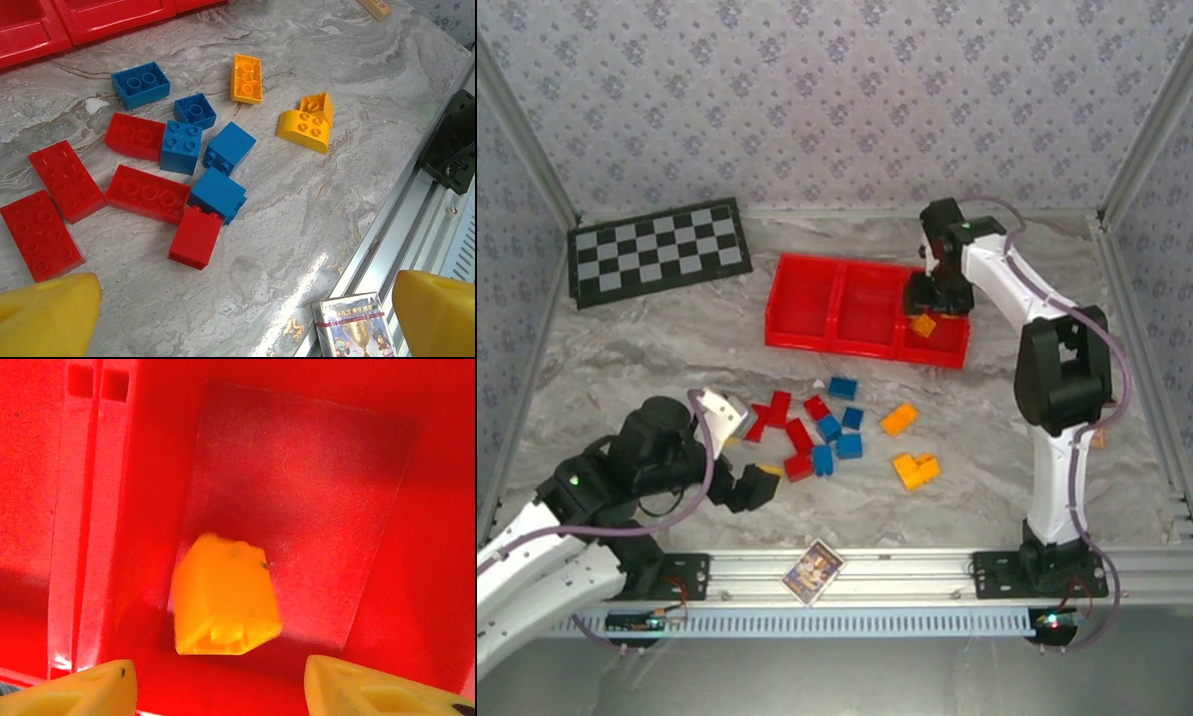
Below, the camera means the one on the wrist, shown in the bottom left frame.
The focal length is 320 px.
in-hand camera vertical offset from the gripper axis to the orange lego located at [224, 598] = up 0.7 cm
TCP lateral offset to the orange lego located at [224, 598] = right 0.2 cm
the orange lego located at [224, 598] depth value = 11.7 cm
